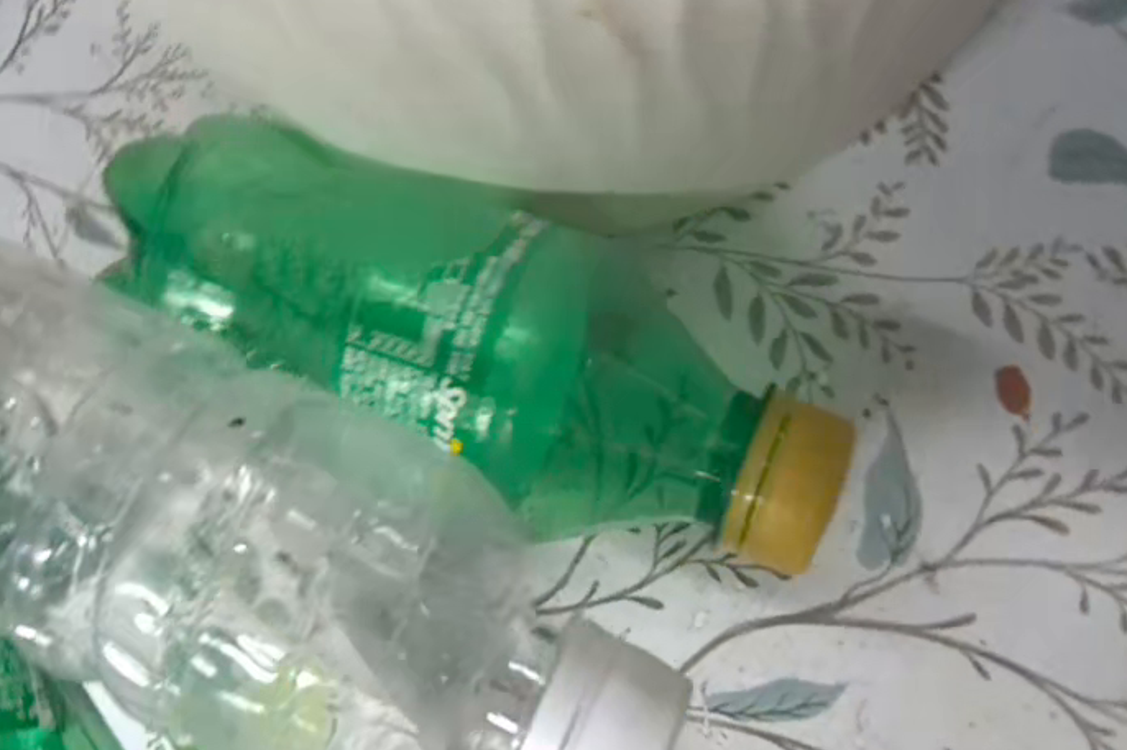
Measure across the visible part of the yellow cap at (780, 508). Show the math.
True size ≈ 2.9 cm
Endpoints: (759, 565), (819, 407)
Size in the image = sqrt((819 - 759)^2 + (565 - 407)^2) = 169 px
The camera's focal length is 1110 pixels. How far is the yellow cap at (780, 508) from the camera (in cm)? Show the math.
Distance = focal length * true size / size in the image = 1110 * 2.9 / 169 = 19.0 cm
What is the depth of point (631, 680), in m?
0.170
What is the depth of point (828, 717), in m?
0.235
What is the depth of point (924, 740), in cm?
23.0
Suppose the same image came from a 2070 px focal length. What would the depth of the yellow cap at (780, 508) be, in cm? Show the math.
Distance = focal length * true size / size in the image = 2070 * 2.9 / 169 = 35.5 cm
